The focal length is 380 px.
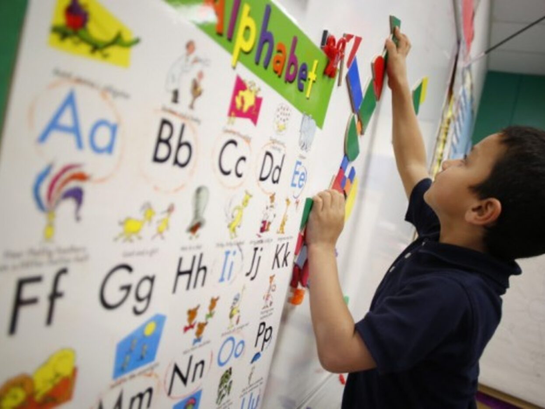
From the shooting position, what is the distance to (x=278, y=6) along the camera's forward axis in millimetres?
377

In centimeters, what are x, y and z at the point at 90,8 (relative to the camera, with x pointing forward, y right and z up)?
(23, -11, 11)

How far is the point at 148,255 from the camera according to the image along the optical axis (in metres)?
0.31

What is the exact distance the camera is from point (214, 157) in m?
0.35

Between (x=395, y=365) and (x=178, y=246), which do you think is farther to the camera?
(x=395, y=365)

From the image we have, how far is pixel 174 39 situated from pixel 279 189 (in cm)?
23

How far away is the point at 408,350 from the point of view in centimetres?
48

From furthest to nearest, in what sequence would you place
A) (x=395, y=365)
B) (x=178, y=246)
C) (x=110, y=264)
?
(x=395, y=365) > (x=178, y=246) > (x=110, y=264)

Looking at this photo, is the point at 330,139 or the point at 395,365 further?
the point at 330,139

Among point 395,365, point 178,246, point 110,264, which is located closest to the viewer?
point 110,264

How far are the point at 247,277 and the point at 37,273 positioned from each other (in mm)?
254

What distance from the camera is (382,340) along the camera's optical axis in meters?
0.49

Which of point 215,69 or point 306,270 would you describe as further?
point 306,270

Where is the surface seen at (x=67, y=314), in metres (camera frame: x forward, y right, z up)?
(0.26, -0.14, -0.07)

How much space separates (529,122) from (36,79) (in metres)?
4.48

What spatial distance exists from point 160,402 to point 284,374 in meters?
0.33

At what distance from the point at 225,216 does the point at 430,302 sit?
302 mm

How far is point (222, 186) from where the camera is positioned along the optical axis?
37cm

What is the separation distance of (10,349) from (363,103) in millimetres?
595

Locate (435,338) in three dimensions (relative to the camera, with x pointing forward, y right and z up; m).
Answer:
(0.50, 0.22, -0.18)

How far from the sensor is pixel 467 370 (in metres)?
0.57

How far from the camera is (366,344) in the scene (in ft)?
1.64

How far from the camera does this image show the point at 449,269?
607 mm
